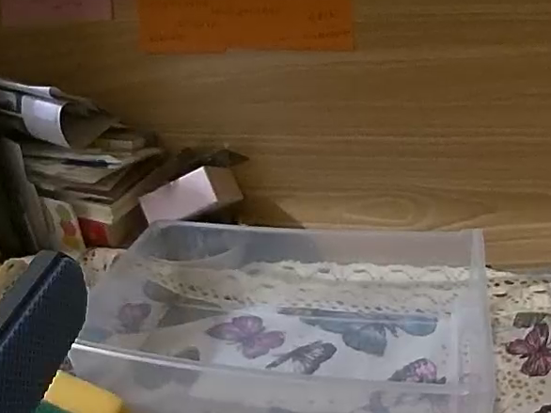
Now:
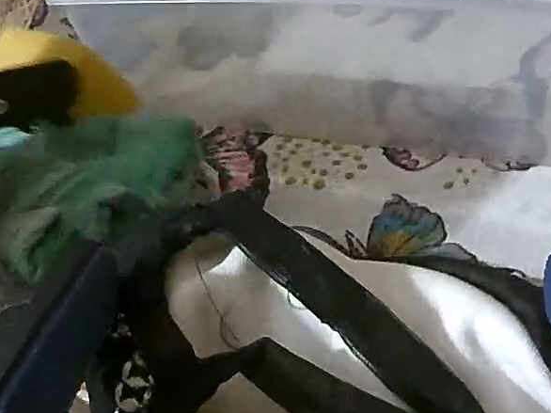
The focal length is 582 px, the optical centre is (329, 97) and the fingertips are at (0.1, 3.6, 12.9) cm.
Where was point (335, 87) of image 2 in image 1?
[244, 411]
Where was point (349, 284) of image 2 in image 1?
out of view
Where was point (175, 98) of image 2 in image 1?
[133, 407]
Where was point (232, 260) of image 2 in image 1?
out of view
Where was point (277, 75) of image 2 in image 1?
[204, 400]
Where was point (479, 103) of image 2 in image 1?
out of view
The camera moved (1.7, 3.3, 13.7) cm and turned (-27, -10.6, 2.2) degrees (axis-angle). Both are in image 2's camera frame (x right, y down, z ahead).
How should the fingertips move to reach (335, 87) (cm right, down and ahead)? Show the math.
In image 1: (244, 411)
Lens distortion: too large to triangulate
Depth by eye ≈ 20.8 cm
Right of the camera = (x - centre x) × depth / focal length = (335 - 329) × 20.8 / 582 = 0.2 cm
Down from the camera = (y - centre y) × depth / focal length = (87 - 97) × 20.8 / 582 = -0.4 cm
From the fingertips = (right, down, depth) - fingertips = (0.2, -0.4, 20.8) - (0.1, 3.6, 12.9) = (0.1, -4.0, 7.9) cm
Between the fingers? no
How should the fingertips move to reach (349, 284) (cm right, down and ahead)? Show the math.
In image 1: out of view, so can't triangulate
Depth by eye ≈ 10.9 cm
Right of the camera = (x - centre x) × depth / focal length = (349 - 329) × 10.9 / 582 = 0.4 cm
Down from the camera = (y - centre y) × depth / focal length = (284 - 97) × 10.9 / 582 = 3.5 cm
From the fingertips = (right, down, depth) - fingertips = (0.4, 3.5, 10.9) - (0.1, 3.6, 12.9) = (0.3, -0.1, -2.0) cm
Between the fingers? yes
